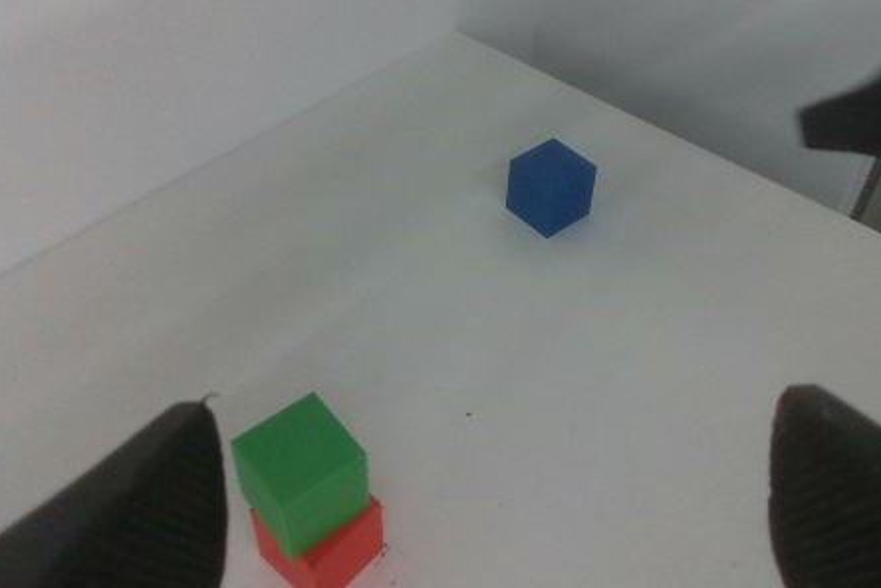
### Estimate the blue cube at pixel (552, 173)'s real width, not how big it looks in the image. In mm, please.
75 mm

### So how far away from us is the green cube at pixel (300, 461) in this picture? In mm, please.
449 mm

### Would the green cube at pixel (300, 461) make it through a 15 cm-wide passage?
yep

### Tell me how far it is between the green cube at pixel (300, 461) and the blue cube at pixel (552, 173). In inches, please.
13.0 in

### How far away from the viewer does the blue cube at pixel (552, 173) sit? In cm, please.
69.7 cm

